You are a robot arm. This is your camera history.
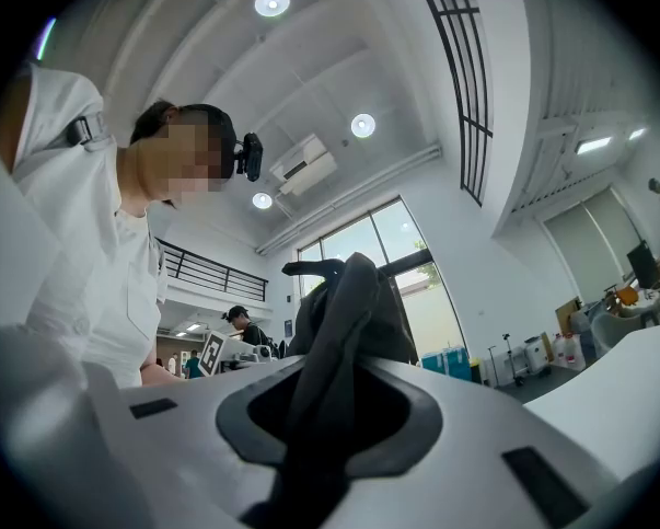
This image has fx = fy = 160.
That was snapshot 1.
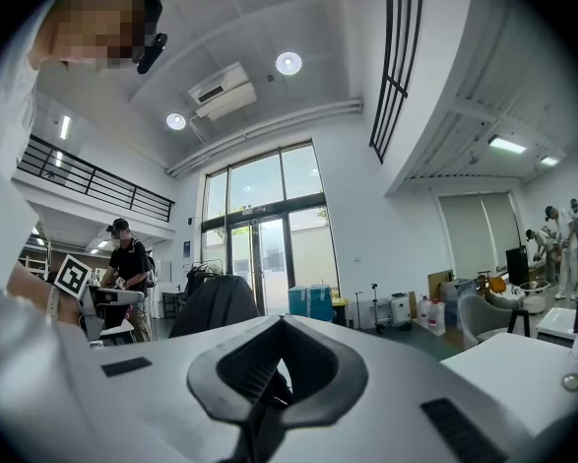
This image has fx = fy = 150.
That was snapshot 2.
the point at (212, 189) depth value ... 403 cm
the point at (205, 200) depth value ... 389 cm
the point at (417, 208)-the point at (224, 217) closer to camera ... the point at (417, 208)
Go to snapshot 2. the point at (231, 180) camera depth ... 393 cm
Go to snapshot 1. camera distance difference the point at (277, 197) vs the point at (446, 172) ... 114 cm
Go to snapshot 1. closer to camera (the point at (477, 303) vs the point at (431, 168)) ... the point at (477, 303)
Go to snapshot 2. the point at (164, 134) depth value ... 330 cm
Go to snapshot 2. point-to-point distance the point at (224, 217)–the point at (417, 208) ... 425 cm
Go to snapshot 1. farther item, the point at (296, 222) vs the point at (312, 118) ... the point at (296, 222)
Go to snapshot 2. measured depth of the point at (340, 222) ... 272 cm
